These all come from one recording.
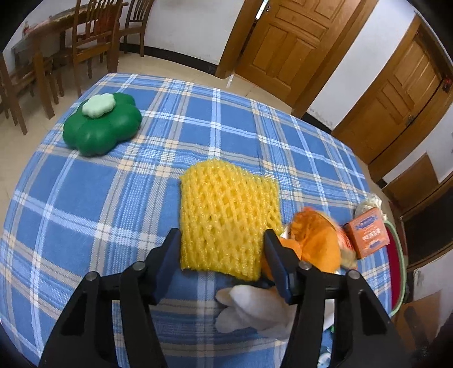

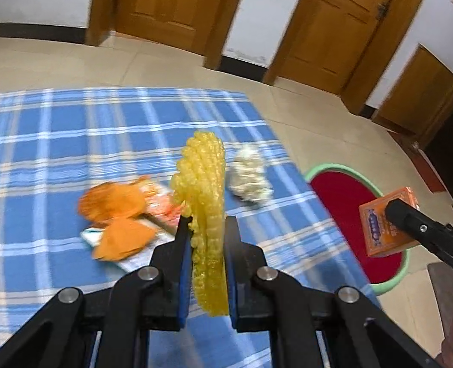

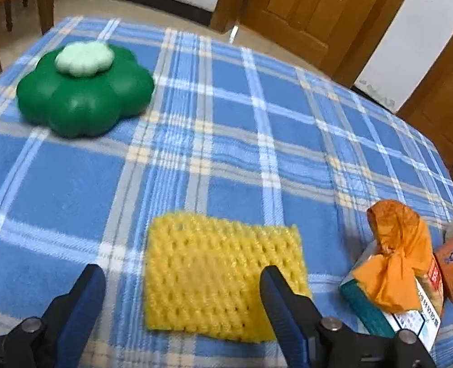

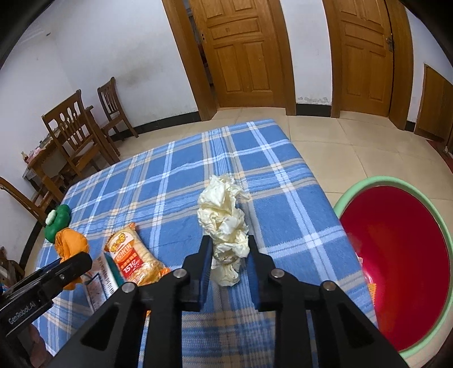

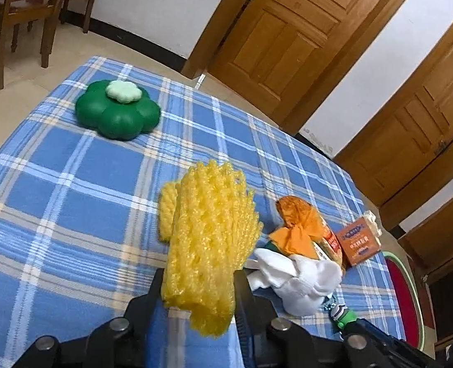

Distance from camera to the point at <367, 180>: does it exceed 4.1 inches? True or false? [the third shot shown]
true

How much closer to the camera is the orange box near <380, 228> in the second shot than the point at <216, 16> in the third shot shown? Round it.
54 inches

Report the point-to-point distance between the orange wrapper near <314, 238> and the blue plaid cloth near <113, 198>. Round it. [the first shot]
around 6 inches

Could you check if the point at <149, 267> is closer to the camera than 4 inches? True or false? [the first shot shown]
true

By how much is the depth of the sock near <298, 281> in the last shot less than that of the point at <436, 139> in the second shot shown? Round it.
77 inches

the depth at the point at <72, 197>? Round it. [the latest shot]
around 7 inches

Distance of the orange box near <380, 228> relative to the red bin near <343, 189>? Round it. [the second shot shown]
around 12 inches

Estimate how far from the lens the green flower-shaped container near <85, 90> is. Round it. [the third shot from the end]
around 6 inches

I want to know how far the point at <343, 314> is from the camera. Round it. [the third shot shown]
around 6 inches

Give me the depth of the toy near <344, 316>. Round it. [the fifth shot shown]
around 9 inches

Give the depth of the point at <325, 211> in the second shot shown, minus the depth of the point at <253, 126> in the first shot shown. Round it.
4 inches

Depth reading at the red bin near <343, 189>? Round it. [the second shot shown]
around 19 inches

